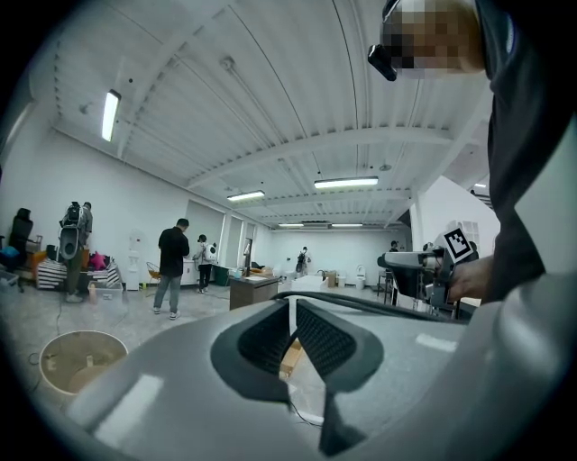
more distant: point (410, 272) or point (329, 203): point (329, 203)
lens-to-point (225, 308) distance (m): 2.41
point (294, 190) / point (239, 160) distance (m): 1.61
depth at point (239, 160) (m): 2.26
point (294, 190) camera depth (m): 3.46
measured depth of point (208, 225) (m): 4.12
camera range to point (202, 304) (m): 2.31
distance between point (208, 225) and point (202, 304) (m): 2.65
